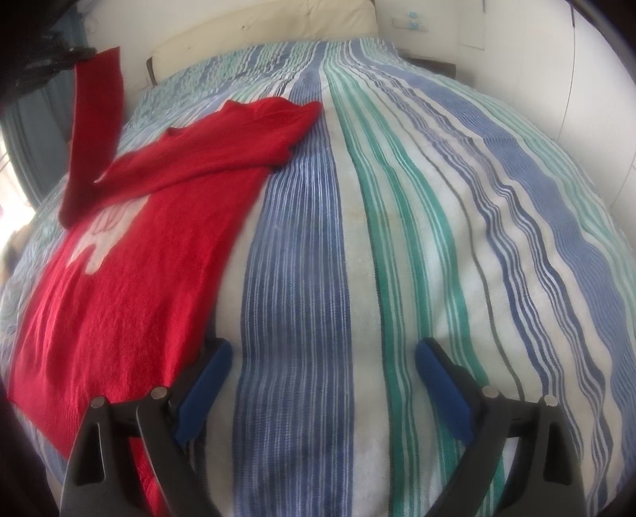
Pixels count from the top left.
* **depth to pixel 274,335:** 0.105 m.
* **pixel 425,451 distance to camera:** 0.069 m.
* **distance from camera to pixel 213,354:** 0.090 m.
